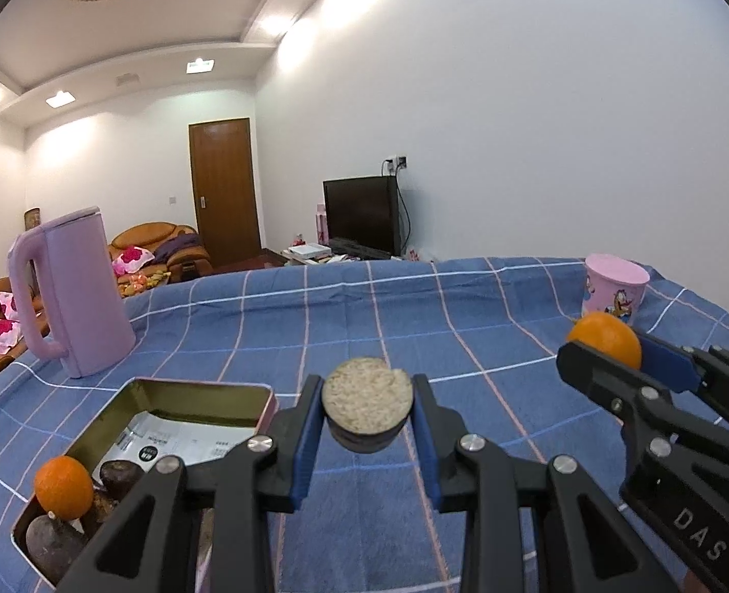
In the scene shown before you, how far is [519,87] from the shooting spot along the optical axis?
0.914 metres

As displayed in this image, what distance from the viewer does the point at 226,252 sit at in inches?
159.38

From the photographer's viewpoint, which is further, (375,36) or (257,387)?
(375,36)

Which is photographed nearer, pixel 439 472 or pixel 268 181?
pixel 439 472

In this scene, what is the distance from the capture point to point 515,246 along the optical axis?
118.2cm

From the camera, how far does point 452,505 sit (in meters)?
0.064

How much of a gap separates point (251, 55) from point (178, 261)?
263.7cm

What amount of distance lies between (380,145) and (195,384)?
6.020ft

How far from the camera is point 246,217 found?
161.58 inches

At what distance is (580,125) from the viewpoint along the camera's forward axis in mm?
772

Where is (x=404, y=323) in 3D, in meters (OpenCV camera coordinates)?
(0.049, 0.033, 0.385)

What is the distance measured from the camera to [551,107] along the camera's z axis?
2.748 ft

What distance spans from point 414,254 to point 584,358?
154.1 centimetres

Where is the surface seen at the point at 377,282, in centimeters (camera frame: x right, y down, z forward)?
(1.7, -1.8, 41.4)

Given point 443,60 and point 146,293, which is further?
point 443,60

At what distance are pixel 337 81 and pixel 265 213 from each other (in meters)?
2.495

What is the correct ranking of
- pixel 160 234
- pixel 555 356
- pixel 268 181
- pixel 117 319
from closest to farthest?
1. pixel 555 356
2. pixel 117 319
3. pixel 160 234
4. pixel 268 181

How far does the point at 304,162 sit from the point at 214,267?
2.180 metres

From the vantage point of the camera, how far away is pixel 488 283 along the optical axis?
0.408 meters

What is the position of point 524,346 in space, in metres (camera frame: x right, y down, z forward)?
(0.181, 0.056, 0.316)

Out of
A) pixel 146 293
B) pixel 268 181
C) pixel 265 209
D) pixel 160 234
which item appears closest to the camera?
pixel 146 293

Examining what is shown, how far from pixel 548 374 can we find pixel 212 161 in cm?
445.7

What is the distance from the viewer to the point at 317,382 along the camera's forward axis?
112 millimetres
